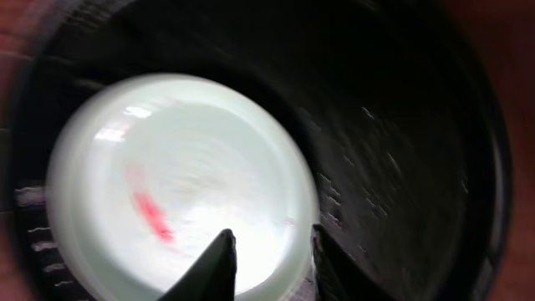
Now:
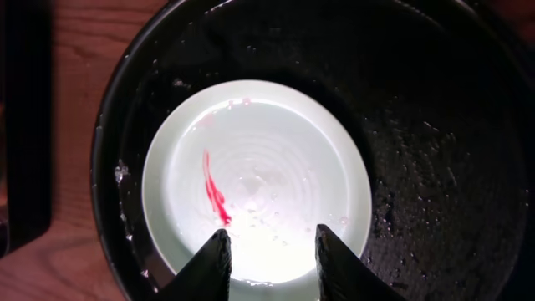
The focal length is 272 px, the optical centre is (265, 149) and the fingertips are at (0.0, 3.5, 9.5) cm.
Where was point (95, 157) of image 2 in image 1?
out of view
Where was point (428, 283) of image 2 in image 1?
[377, 274]
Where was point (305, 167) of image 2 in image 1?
[245, 169]
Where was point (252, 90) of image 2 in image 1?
[179, 89]
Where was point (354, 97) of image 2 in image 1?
[292, 90]
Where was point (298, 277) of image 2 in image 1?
[258, 284]
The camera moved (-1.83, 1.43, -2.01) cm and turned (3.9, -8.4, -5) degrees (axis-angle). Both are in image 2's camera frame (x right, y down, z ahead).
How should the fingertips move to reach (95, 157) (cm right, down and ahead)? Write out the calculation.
Match in image 1: out of view, so can't triangulate
Estimated depth: about 24.7 cm
Right of the camera = (x - centre x) * depth / focal length = (95 - 265) * 24.7 / 272 = -15.4 cm
Down from the camera = (y - centre y) * depth / focal length = (157 - 149) * 24.7 / 272 = 0.7 cm
From the fingertips = (right, down, depth) - fingertips = (-15.4, 0.7, 24.7) - (0.0, 3.5, 9.5) = (-15.4, -2.8, 15.2) cm
If I closed now, would that point be between the fingertips? no
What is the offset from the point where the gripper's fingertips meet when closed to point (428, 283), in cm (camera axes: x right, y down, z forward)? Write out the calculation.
Match in image 1: (377, 274)
Lens distortion: small
Without the rotation = (377, 274) rotated by (-3.9, 8.4, 5) degrees = (418, 320)
Disparity in y = 320 - 283 = 37 px
Pixels from centre = 320 - 149 = 171 px
Depth = (focal length * move down - pixels from centre * move ahead) / disparity = (272 * 1.43 - 171 * (-2.01)) / 37 = (388.96 - (-343.71)) / 37 = 732.67 / 37 = 19.8 cm
Right of the camera: about 12.0 cm
Down from the camera: about 9.9 cm
From the fingertips = (right, down, depth) - fingertips = (12.0, 9.9, 19.8) - (0.0, 3.5, 9.5) = (12.0, 6.4, 10.3) cm
If I closed now, would that point be between the fingertips? no
